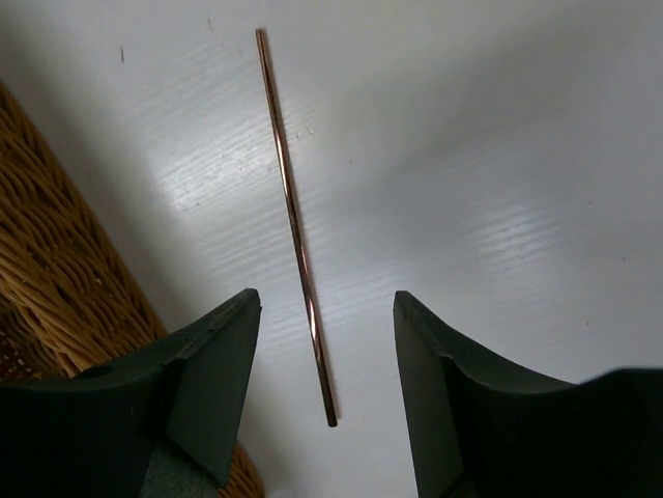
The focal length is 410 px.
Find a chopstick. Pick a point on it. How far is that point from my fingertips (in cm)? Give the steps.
Where the fingertips would meet: pixel (324, 298), depth ≈ 14.9 cm
Chopstick: pixel (295, 223), depth ≈ 21.3 cm
Forward = object depth - fingertip depth = 21.3 - 14.9 = 6.4 cm
Right of the fingertips ≈ -1.8 cm
Down from the fingertips ≈ -3.1 cm
Total distance = √(forward² + right² + down²) = √(6.4² + (-1.8)² + (-3.1)²) = 7.3 cm
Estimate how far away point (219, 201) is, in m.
0.214
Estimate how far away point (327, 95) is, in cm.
19.0
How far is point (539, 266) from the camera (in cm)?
21.1
